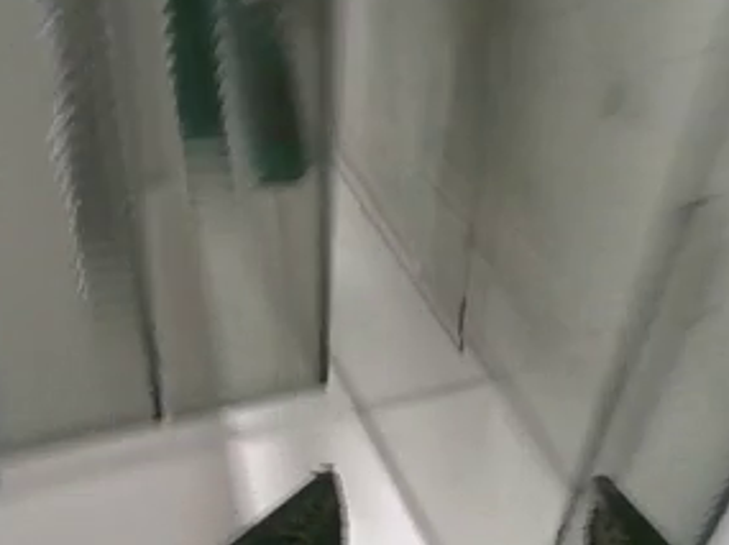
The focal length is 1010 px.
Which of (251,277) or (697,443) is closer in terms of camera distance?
(697,443)

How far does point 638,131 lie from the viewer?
0.818ft

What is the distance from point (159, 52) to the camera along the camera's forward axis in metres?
0.249

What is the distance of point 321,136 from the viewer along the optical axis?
0.280m

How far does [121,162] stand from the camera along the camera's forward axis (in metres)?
0.259

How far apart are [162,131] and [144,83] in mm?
13

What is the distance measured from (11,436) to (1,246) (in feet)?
0.207

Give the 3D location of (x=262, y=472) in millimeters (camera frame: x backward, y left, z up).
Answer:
(-754, 75, -149)

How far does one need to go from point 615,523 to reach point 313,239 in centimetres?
18.8

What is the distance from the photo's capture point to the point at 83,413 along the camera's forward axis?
11.73 inches

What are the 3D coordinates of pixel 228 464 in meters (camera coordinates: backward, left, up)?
(-0.915, 0.121, -0.174)

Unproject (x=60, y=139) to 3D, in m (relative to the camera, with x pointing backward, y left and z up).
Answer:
(-0.250, 0.070, 0.030)

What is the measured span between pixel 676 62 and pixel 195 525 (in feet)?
2.636

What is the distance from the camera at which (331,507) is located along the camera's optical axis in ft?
0.438

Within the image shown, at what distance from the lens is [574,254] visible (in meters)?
0.287

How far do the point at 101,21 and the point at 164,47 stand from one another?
15 millimetres

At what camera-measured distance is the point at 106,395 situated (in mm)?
297

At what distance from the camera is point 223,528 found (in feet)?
3.132

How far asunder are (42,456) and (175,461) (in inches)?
25.50
